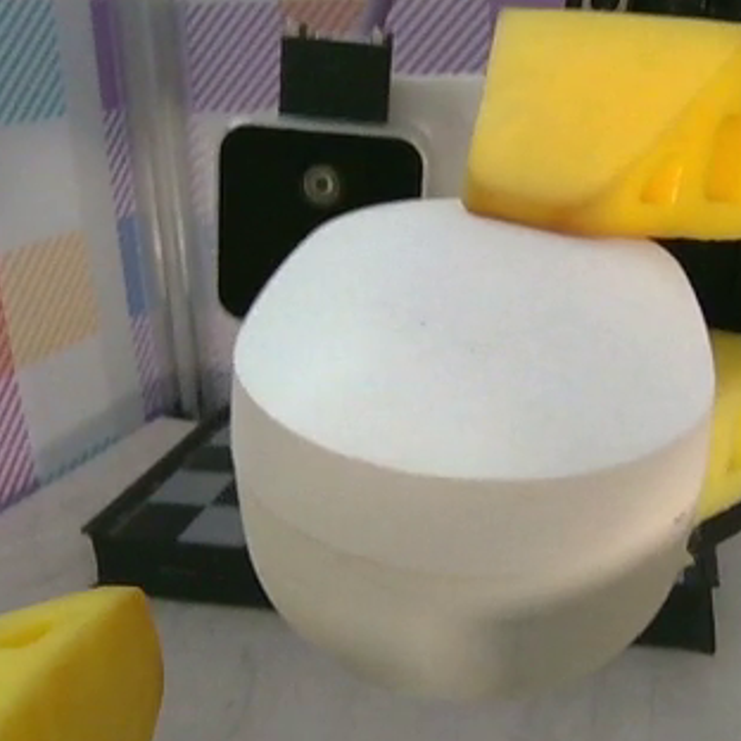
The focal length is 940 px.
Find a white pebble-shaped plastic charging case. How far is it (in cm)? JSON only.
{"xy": [471, 395], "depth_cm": 6.9}
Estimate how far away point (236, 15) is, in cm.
75.5
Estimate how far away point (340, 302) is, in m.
0.078
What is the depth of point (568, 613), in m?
0.073
